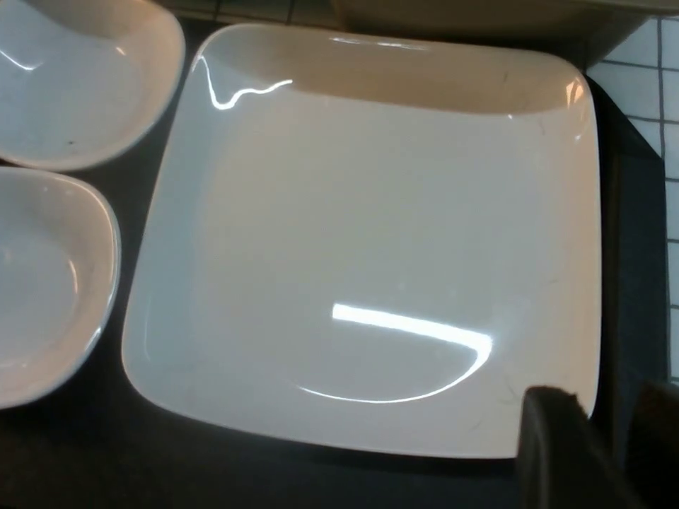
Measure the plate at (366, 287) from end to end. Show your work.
Actual size: about 24.8 cm
Edges: (147, 220), (600, 266)
Size in pixels = sqrt((600 - 147)^2 + (266 - 220)^2) = 455 px
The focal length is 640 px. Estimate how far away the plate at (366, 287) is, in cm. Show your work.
Depth = focal length * actual size / size in pixels = 640 * 24.8 / 455 = 34.9 cm
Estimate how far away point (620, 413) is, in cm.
31.5
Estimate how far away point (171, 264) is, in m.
0.351
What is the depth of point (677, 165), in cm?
38.6
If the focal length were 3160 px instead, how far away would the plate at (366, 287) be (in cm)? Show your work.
Depth = focal length * actual size / size in pixels = 3160 * 24.8 / 455 = 172.2 cm
